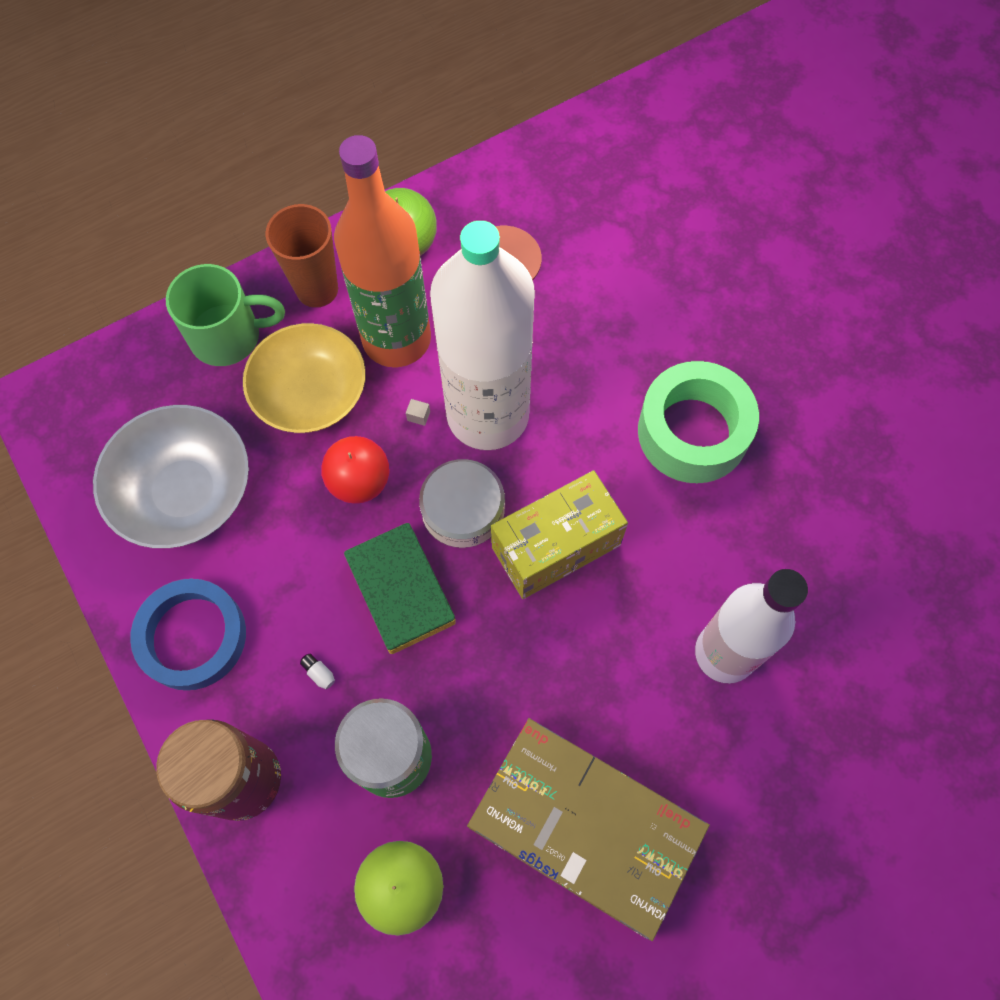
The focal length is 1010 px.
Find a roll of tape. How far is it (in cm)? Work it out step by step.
Location: (711, 392)
Edge pixels: (679, 479), (717, 364)
Apparent span = sqrt((717 - 679)**2 + (479 - 364)**2) = 121 px
True span ~ 12.5 cm
Distance = focal length * true span / apparent span = 1010 * 12.5 / 121 = 104.3 cm
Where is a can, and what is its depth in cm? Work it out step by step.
Location: (383, 748)
Edge pixels: (360, 784), (409, 710)
Apparent span = sqrt((409 - 360)**2 + (784 - 710)**2) = 89 px
True span ~ 7.2 cm
Distance = focal length * true span / apparent span = 1010 * 7.2 / 89 = 81.7 cm
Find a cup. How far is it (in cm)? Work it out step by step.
Location: (303, 239)
Edge pixels: (285, 208), (335, 297)
Apparent span = sqrt((335 - 285)**2 + (297 - 208)**2) = 102 px
True span ~ 10.9 cm
Distance = focal length * true span / apparent span = 1010 * 10.9 / 102 = 107.9 cm
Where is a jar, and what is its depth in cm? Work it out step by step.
Location: (218, 771)
Edge pixels: (198, 812), (239, 730)
Apparent span = sqrt((239 - 198)**2 + (812 - 730)**2) = 92 px
True span ~ 6.9 cm
Distance = focal length * true span / apparent span = 1010 * 6.9 / 92 = 75.8 cm
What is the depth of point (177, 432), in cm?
104.4
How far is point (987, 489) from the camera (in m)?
1.032
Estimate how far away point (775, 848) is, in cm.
91.1
